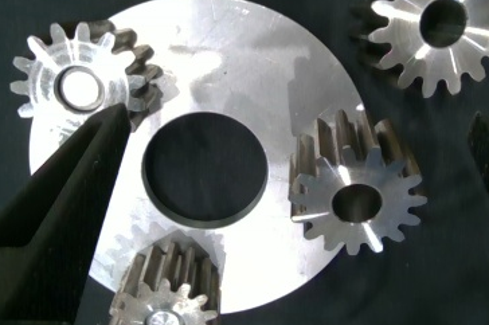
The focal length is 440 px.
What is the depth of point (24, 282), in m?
0.07
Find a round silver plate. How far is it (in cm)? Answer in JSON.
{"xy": [237, 55], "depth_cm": 16.4}
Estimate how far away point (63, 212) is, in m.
0.08
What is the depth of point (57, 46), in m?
0.13
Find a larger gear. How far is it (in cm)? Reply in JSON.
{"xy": [441, 18], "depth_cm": 15.3}
